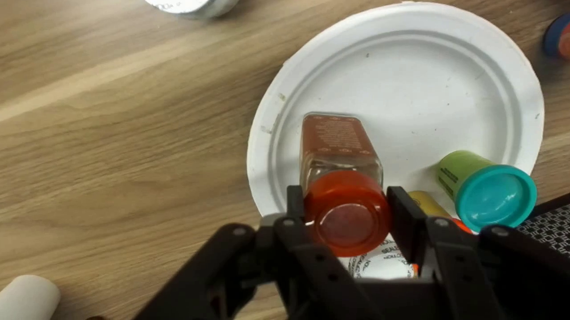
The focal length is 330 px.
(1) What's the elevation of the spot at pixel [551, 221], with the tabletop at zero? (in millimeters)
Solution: ~23 mm
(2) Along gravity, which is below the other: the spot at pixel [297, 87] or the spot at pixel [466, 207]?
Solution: the spot at pixel [297, 87]
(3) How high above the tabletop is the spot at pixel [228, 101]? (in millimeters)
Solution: ~0 mm
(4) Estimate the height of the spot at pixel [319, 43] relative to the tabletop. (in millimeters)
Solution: ~20 mm
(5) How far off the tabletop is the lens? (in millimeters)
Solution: ~237 mm
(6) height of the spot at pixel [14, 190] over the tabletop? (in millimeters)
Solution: ~0 mm
